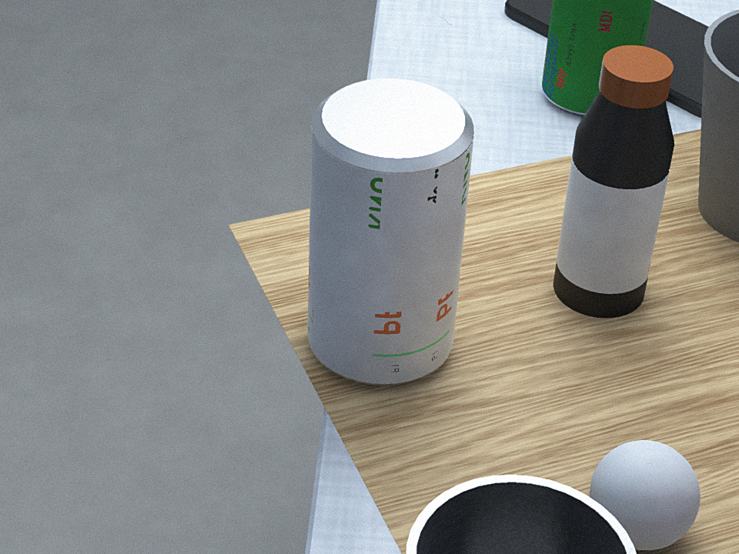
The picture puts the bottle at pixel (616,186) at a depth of 67.4 cm.
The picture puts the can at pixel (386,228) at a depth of 62.0 cm.
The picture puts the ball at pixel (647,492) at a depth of 58.6 cm.
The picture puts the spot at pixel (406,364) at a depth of 66.9 cm.
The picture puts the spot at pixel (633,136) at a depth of 66.2 cm.
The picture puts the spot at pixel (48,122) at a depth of 203.7 cm.
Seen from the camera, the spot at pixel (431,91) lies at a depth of 64.0 cm.
